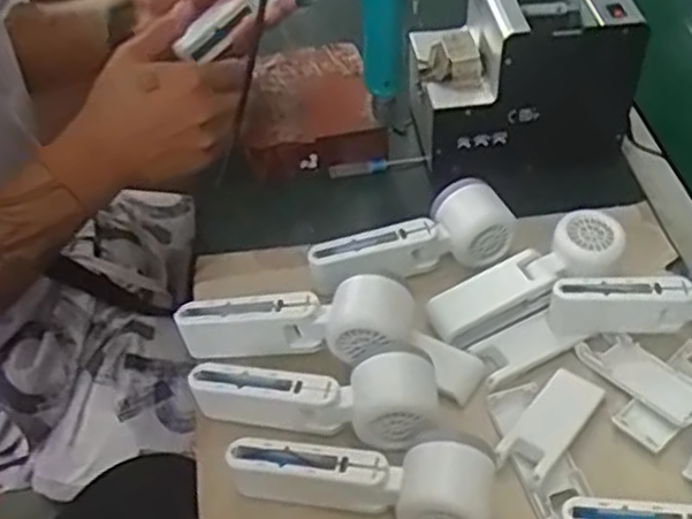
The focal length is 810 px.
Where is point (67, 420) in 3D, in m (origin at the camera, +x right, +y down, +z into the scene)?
(-0.256, 0.151, 0.775)

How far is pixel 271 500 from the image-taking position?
20.74 inches

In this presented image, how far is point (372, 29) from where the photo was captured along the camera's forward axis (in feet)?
2.17

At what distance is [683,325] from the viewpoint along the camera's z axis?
0.60 meters

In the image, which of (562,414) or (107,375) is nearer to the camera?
(562,414)

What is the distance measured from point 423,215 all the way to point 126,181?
24.3 cm

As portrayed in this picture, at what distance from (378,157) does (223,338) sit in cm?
25.9

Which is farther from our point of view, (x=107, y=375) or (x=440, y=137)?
(x=107, y=375)

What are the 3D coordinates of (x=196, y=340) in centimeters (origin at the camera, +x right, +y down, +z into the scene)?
(-10.7, 5.9, 60.0)

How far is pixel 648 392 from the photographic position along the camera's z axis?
0.57 m

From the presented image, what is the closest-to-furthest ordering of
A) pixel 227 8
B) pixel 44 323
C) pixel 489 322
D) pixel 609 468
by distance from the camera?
pixel 609 468
pixel 489 322
pixel 227 8
pixel 44 323

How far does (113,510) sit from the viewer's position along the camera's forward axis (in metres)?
0.61

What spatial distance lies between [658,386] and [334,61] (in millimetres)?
450

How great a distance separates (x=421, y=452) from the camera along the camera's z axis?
498 mm

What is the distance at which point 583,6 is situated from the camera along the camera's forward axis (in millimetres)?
715

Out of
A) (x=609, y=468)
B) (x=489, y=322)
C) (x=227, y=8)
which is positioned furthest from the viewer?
(x=227, y=8)

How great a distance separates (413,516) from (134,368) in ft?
1.37

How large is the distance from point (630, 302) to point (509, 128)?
0.695ft

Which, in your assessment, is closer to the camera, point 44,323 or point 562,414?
point 562,414

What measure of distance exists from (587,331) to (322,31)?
1.310ft

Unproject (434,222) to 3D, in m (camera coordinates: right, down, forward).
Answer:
(0.073, -0.029, 0.655)

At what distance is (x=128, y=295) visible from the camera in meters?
0.88

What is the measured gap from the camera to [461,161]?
74.4 centimetres
